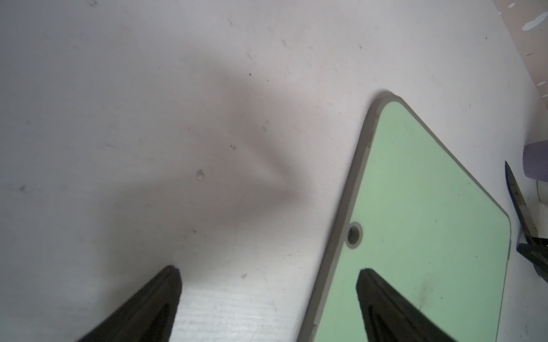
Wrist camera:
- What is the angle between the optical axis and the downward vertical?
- 27°
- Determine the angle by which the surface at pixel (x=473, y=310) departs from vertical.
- 89°
